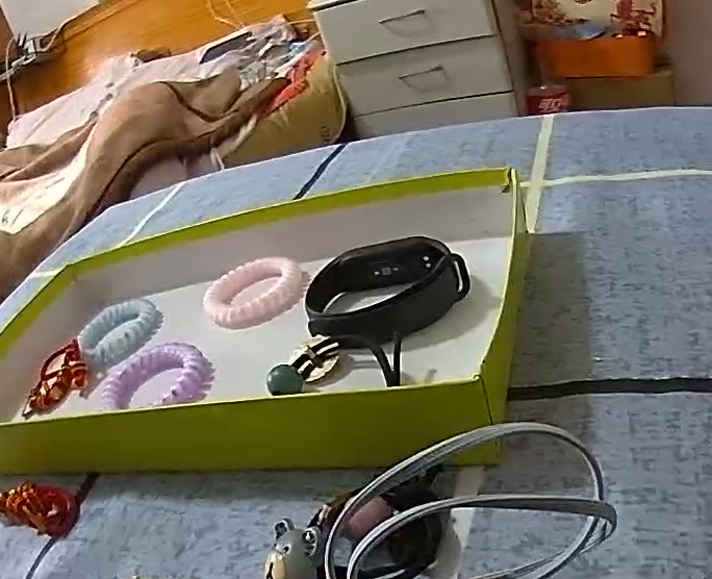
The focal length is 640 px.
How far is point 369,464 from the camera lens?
0.191 meters

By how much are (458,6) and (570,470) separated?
50.71 inches

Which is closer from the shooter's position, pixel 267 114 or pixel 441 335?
pixel 441 335

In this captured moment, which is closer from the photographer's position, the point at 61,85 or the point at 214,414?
the point at 214,414

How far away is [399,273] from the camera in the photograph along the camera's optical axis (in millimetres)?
274

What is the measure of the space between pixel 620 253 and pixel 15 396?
316 mm

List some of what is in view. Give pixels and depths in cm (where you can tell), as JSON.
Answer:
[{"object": "green-walled box", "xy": [218, 439], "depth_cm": 20.2}, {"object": "bear charm", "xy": [296, 564], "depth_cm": 15.3}, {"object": "red-and-gold bracelet", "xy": [35, 507]}, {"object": "black wristband", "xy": [389, 283]}, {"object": "grey cord necklace", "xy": [488, 502]}]

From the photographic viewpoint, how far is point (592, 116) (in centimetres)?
40.2

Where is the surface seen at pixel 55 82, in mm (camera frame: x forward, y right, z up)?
(2172, -1120, 845)

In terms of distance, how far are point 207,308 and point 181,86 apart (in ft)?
4.066

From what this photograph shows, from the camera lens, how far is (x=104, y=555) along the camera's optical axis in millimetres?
194

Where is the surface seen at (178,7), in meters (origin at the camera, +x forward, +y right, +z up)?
(1.870, -0.561, 0.930)

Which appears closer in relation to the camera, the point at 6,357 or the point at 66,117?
the point at 6,357

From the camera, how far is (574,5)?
4.717 ft

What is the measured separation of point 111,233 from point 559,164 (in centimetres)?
35.2

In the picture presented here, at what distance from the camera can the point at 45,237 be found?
0.849 metres

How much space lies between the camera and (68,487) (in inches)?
9.32

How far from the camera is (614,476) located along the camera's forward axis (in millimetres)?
161
